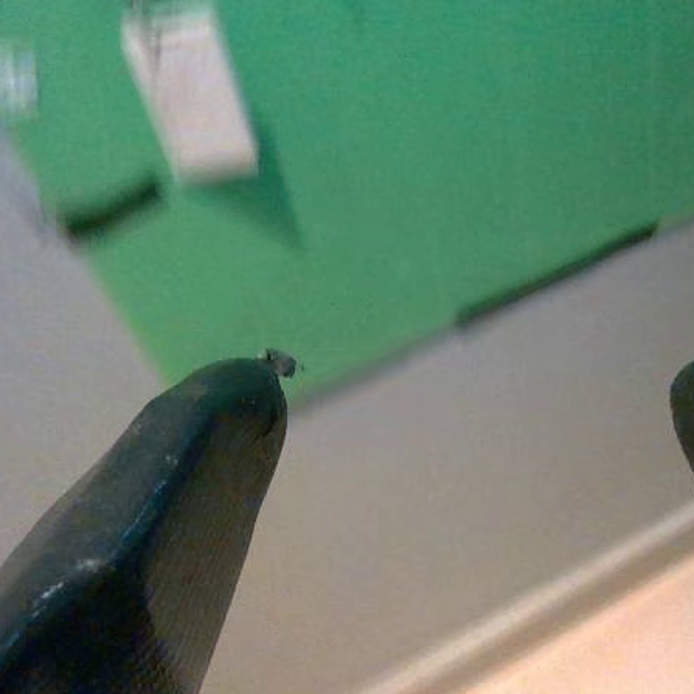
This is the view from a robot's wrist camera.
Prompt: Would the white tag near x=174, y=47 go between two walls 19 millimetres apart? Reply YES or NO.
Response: NO

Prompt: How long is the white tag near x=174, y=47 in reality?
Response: approx. 86 millimetres

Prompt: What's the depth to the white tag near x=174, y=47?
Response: approx. 306 millimetres

